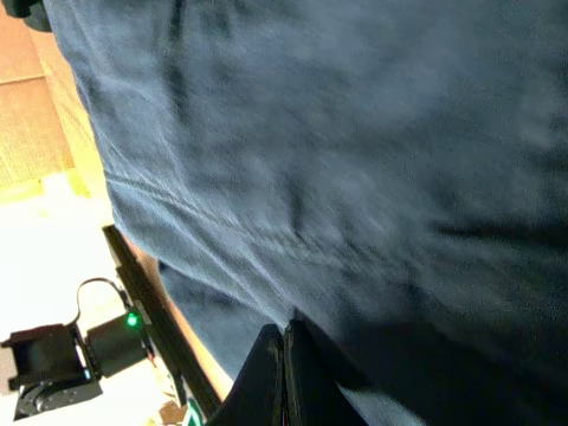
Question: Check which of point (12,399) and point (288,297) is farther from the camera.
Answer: point (12,399)

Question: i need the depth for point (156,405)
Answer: It's 17.3 inches away.

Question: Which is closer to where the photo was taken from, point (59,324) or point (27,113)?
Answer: Point (59,324), by the look of it.

